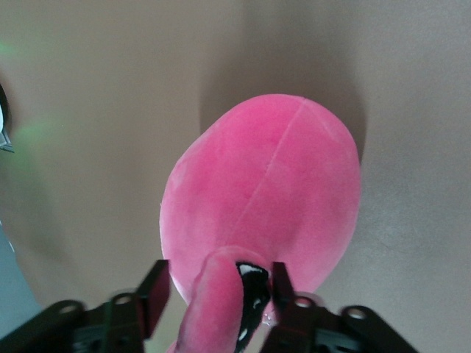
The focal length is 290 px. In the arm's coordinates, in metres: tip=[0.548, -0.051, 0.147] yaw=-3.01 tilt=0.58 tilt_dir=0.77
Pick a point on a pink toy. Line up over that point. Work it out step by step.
Pink toy: pixel (262, 191)
Going straight down, the gripper lands at: (289, 195)
Gap right in the picture ≈ 0.016 m (measured in the arm's xy plane; from this camera angle, the point appears left of the landing spot)
Gap up in the picture ≈ 0.055 m
Picture right, in the arm's axes = (cos(yaw), sin(yaw)) = (cos(-3.01), sin(-3.01)) = (-0.991, -0.131)
Picture up, in the arm's axes = (-sin(yaw), cos(yaw)) = (0.131, -0.991)
Move = gap right · picture right + gap up · picture up = 0.016 · (-0.991, -0.131) + 0.055 · (0.131, -0.991) = (-0.009, -0.057) m
Target = tip + move = (0.548, -0.051) + (-0.009, -0.057) = (0.539, -0.108) m
Distance to move = √((-0.009)² + (-0.057)²) = 0.058 m
Lined up already (within 0.02 m)? 0.058 ≥ 0.02, so no
